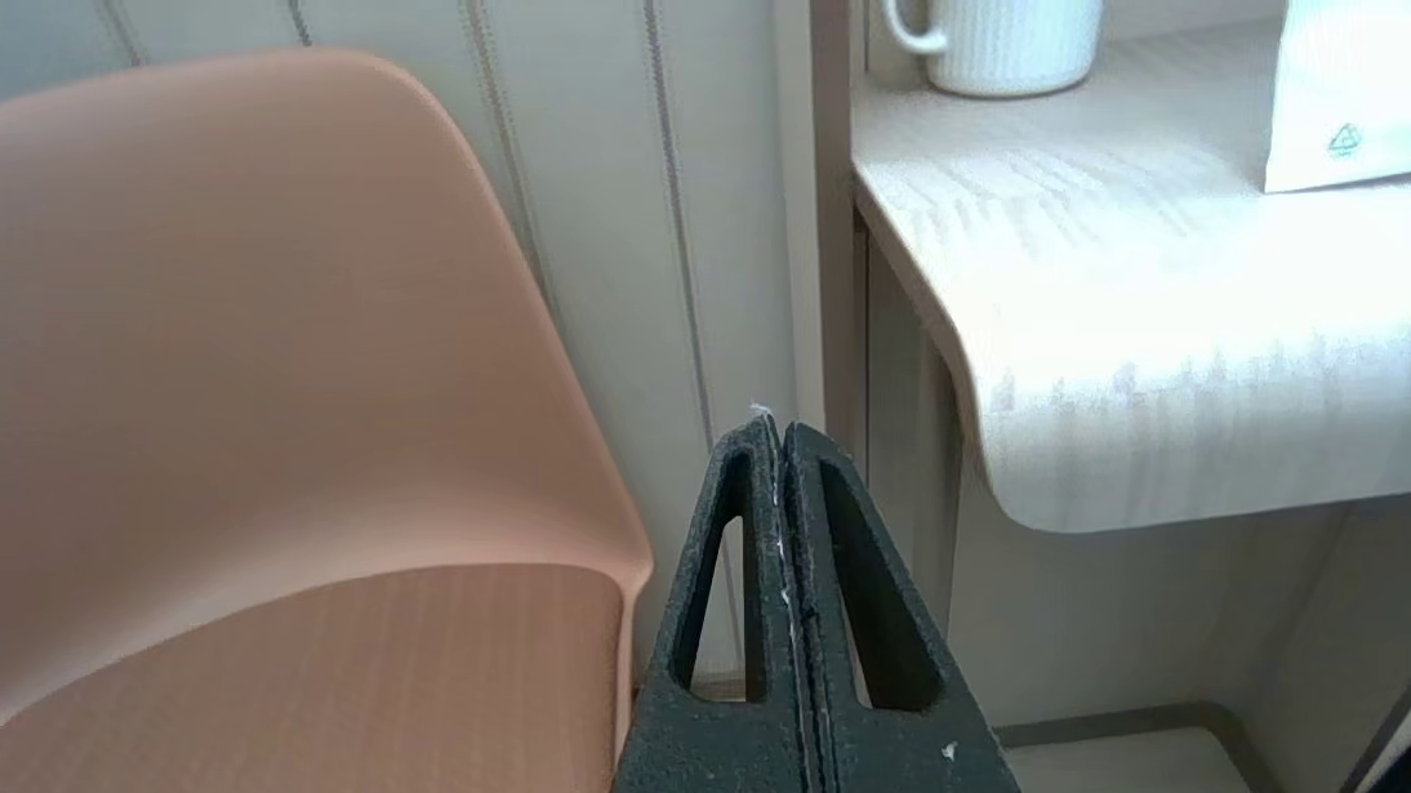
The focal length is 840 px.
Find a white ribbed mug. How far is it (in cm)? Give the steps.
Position in the image: (1005, 47)
Endpoints: (904, 48), (1095, 48)
Size in the image = 1095 - 904 = 191 px
Physical size: about 9.4 cm
Distance = focal length * physical size / size in the image = 840 * 9.4 / 191 = 41.3 cm
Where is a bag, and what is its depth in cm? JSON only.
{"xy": [1401, 98], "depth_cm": 28.8}
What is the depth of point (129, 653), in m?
0.593
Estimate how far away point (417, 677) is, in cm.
52.1
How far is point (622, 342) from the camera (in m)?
0.692
